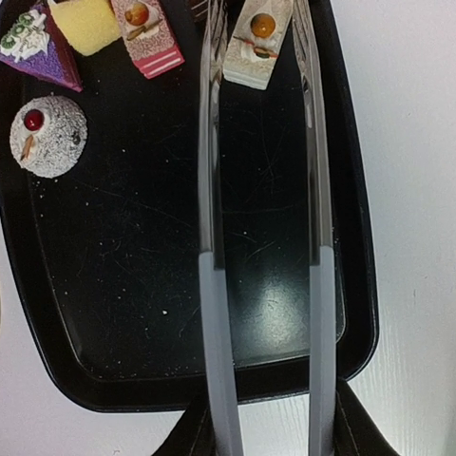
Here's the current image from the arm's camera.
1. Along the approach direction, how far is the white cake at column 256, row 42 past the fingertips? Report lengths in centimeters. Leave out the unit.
12
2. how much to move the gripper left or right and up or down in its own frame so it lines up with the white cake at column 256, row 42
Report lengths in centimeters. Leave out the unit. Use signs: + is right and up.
(-1, +11)
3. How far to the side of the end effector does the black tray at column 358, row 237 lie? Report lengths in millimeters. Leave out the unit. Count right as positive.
+50
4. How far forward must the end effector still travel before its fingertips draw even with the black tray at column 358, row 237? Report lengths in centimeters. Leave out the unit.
11
